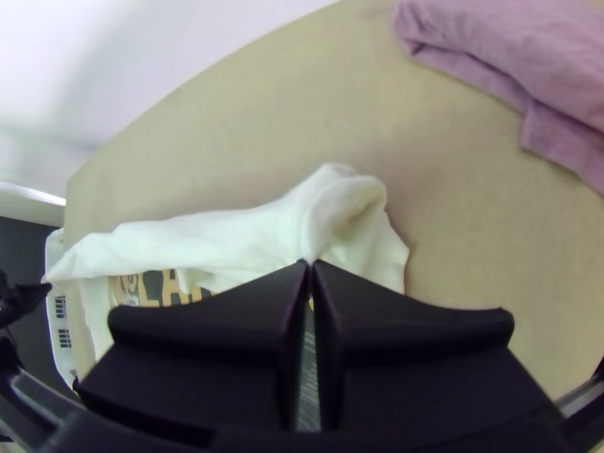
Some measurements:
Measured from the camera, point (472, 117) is seventeen centimetres away.
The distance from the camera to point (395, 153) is twenty centimetres.
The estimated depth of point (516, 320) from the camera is fifteen centimetres.
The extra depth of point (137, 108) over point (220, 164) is twenty centimetres.
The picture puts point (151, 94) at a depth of forty-six centimetres.
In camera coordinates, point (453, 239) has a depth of eighteen centimetres.
